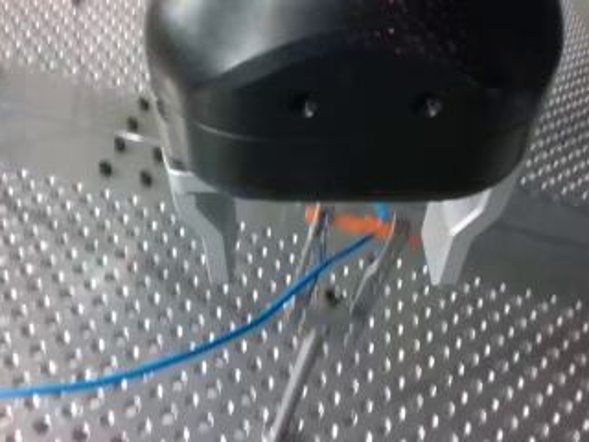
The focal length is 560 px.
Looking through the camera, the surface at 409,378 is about 0.346 m away.
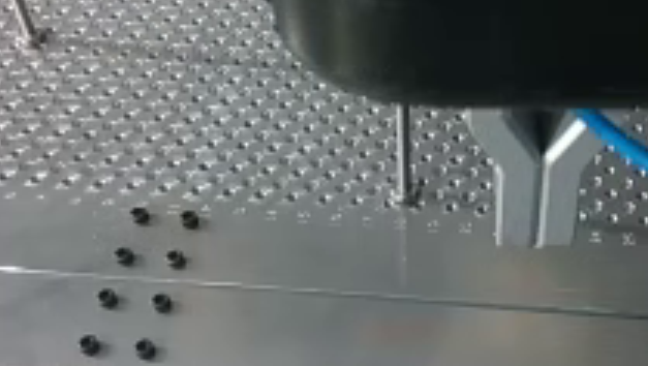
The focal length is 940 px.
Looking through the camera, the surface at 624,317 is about 0.519 m away.
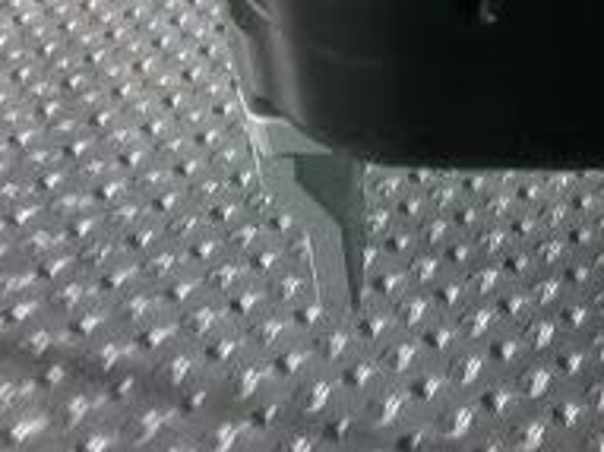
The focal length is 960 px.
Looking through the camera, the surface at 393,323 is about 0.290 m away.
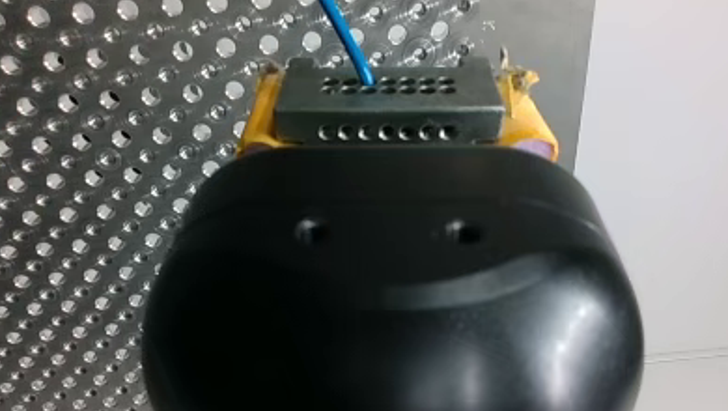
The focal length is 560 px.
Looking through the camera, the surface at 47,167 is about 0.277 m away.
